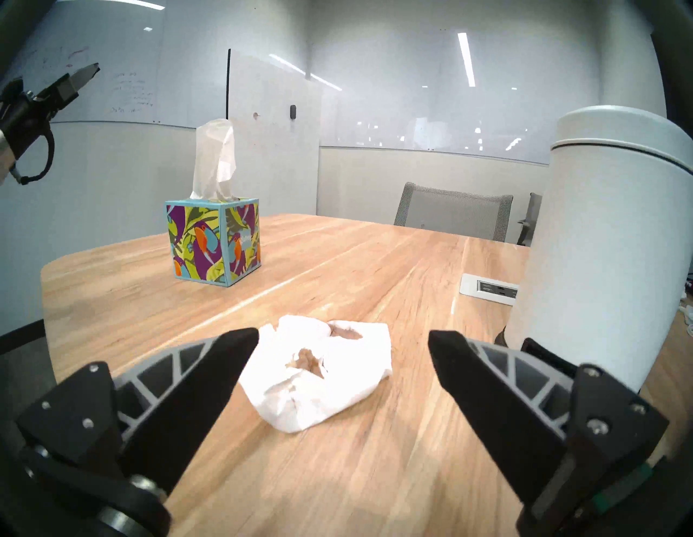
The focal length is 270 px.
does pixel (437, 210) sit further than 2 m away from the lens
No
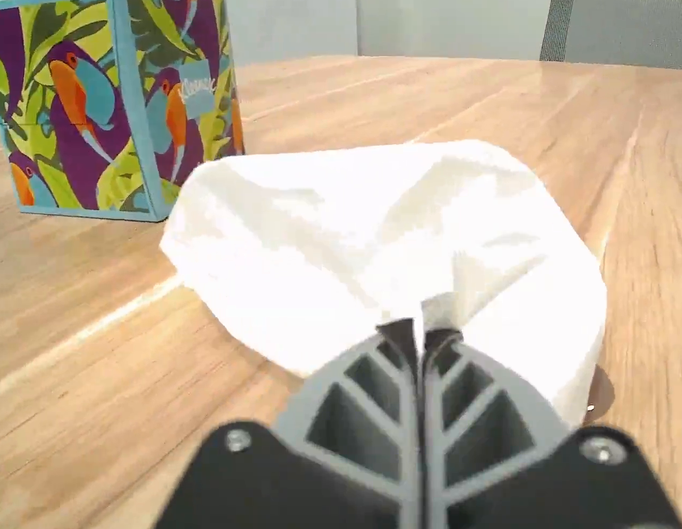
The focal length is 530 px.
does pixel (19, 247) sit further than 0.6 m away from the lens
No
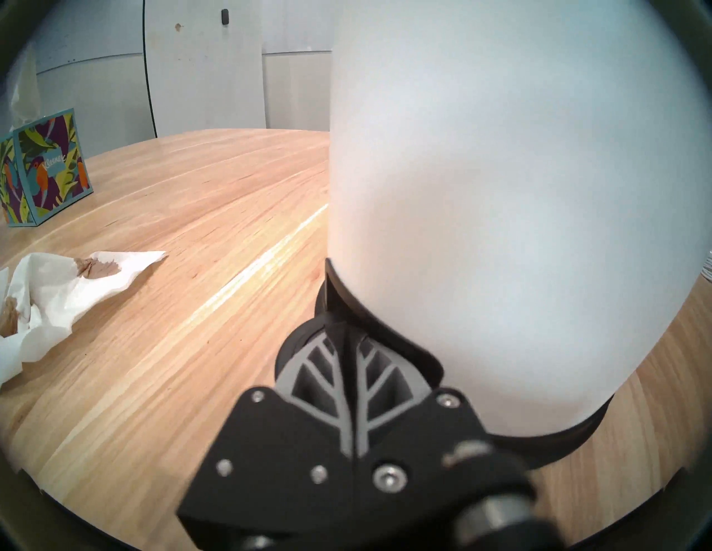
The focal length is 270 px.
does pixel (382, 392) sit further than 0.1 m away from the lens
No
